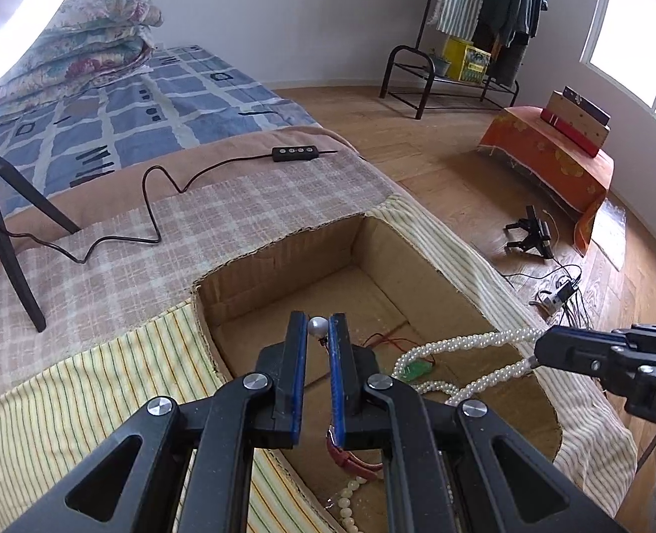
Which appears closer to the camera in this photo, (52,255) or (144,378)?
(144,378)

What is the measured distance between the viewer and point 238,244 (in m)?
0.302

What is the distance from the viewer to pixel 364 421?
2.76 inches

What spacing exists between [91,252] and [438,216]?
0.940m

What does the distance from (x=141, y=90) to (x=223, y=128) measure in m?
0.376

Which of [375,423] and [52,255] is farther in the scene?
[52,255]

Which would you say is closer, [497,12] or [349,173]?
[349,173]

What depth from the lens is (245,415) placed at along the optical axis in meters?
0.067

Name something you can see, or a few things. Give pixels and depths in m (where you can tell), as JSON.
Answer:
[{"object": "green pendant", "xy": [417, 370], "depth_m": 0.238}, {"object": "open cardboard box", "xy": [275, 248], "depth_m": 0.225}, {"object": "red strap", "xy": [349, 458], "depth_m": 0.167}, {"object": "cream bead bracelet", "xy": [354, 518]}, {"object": "twisted pearl necklace", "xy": [464, 343]}]

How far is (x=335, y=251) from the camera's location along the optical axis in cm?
27.1

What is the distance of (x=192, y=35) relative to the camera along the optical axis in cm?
100.0

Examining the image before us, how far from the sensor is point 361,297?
0.903 ft

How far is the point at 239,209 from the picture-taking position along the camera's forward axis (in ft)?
1.093

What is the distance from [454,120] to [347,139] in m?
0.951

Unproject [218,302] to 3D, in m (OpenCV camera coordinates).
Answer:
(-0.082, 0.028, 0.220)

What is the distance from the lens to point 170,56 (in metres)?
0.849

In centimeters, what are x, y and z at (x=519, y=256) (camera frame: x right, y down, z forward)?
(65.3, -2.4, 90.5)

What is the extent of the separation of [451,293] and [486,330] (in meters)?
0.041
